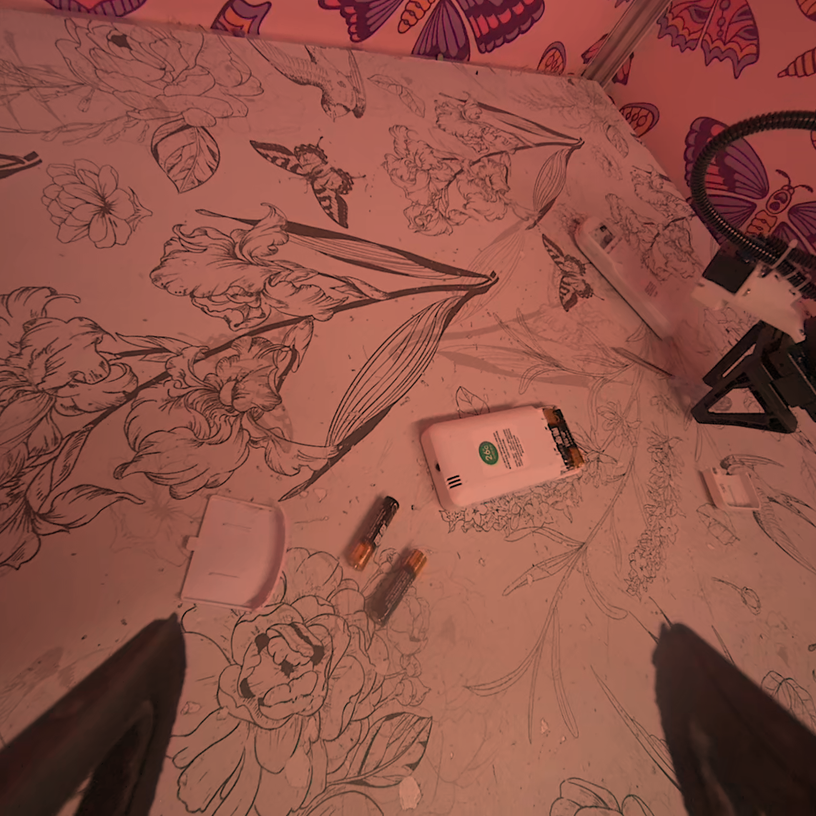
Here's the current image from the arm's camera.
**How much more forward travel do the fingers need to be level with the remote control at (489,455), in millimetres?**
Around 206 mm to go.

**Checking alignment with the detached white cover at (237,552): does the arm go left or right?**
My answer: left.

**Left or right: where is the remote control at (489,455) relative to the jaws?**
From what I can see, right.

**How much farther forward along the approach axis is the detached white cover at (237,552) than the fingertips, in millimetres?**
About 123 mm along the axis.

